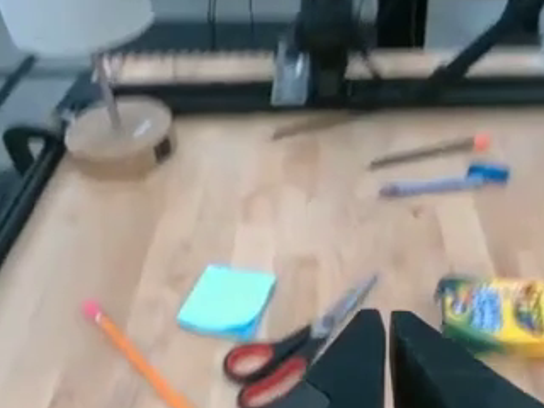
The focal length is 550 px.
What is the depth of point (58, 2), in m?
0.554
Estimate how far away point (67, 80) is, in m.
2.615
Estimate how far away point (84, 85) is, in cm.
82.7
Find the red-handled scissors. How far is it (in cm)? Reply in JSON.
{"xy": [267, 366], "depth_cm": 49.3}
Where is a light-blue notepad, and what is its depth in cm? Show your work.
Location: (225, 303)
Edge pixels: (191, 294), (264, 309)
Span in pixels = √((264 - 191)² + (309 - 294)²) = 75 px
Actual span ≈ 7.8 cm
Distance = focal length × actual span / span in pixels = 550 × 7.8 / 75 = 57.2 cm
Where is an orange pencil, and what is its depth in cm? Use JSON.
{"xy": [175, 400], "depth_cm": 47.6}
